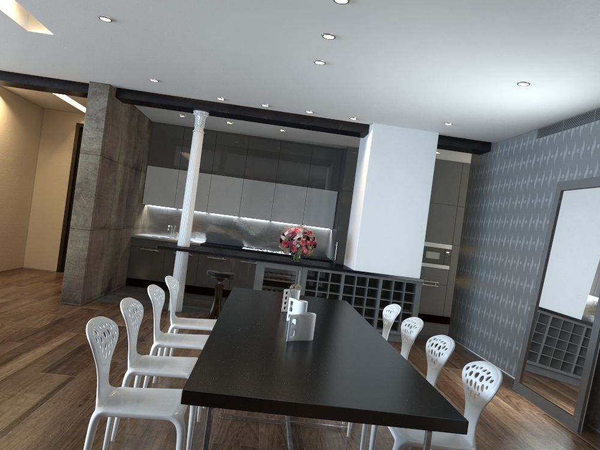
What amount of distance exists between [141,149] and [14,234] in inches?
107

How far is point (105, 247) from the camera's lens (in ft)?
26.0

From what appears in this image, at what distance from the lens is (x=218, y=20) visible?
14.1ft

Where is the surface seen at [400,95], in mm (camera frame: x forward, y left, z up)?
(5795, -1089, 1406)

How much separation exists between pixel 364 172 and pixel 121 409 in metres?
5.51

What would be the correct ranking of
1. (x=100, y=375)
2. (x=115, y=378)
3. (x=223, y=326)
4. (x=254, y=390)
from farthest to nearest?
(x=115, y=378), (x=223, y=326), (x=100, y=375), (x=254, y=390)

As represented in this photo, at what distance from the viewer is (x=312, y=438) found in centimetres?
370

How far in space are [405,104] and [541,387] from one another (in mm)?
3342

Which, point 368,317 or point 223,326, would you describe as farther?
point 368,317

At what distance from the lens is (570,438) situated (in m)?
4.40

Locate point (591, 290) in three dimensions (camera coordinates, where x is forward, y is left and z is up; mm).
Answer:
(4841, -2651, -591)

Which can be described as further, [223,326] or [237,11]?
[237,11]

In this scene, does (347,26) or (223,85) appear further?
(223,85)

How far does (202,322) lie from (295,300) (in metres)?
1.37

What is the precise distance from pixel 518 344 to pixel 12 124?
834 centimetres

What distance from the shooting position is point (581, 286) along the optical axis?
5003mm

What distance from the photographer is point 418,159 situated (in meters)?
7.45

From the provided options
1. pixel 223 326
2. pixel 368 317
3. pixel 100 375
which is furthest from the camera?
pixel 368 317

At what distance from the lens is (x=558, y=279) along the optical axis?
540cm

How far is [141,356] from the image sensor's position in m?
3.61

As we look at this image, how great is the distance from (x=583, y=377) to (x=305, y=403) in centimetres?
353

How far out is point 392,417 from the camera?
222cm

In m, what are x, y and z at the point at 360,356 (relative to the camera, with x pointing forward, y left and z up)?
(3.17, -0.36, -0.78)
